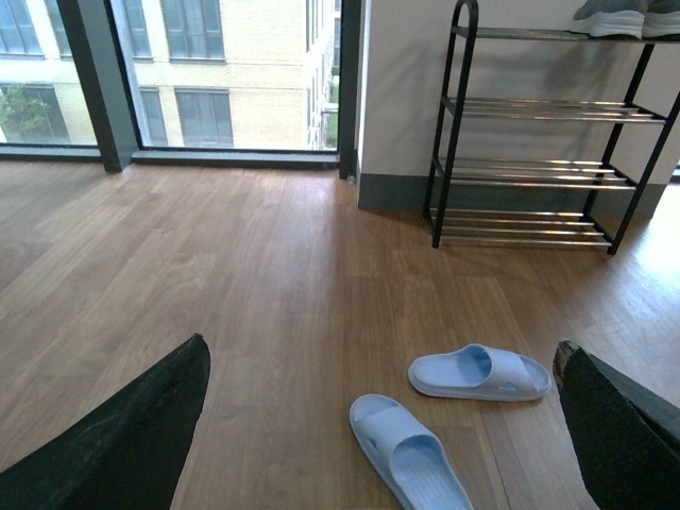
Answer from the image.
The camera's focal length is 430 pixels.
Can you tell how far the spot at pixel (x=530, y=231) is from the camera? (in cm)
122.6 cm

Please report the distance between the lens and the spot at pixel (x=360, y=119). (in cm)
137.4 cm

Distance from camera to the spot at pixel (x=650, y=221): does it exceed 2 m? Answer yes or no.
no

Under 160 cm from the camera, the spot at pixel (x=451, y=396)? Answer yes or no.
yes

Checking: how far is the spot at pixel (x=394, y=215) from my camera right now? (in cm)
129.9 cm

